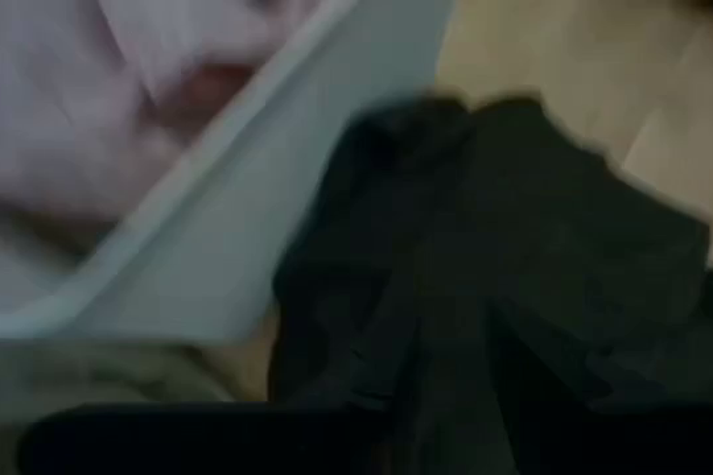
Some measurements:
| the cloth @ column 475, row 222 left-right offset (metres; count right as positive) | 0.03 |
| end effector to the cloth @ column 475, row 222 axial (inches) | 6 |
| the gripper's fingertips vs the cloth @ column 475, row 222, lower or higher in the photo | lower |
